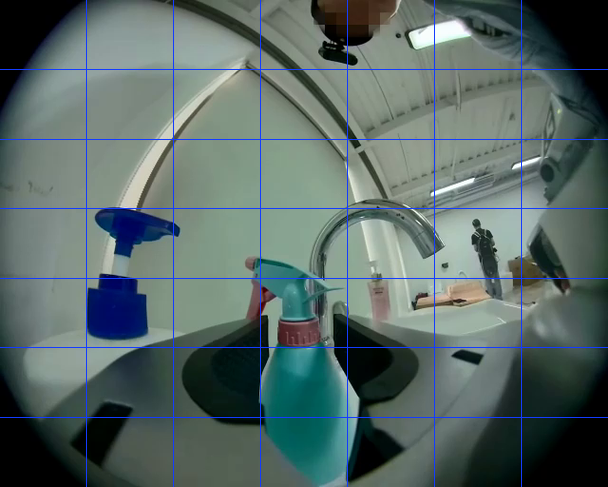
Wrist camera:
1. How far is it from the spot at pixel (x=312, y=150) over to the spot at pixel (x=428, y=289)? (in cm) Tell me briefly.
Just about 432 cm.
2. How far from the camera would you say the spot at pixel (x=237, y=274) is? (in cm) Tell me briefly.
Looks like 34 cm.
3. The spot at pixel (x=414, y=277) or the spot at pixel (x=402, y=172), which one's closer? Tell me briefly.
The spot at pixel (x=402, y=172) is closer.
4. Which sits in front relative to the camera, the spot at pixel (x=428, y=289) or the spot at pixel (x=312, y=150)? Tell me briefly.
The nearer one is the spot at pixel (x=312, y=150).
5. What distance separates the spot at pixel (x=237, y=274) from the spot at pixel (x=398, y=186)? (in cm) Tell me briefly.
Just about 380 cm.
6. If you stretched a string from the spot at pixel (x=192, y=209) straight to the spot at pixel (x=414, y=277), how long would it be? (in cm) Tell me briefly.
About 469 cm, straight-line.
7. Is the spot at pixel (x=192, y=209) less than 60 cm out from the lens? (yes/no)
yes
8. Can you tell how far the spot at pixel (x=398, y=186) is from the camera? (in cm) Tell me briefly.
Around 291 cm.
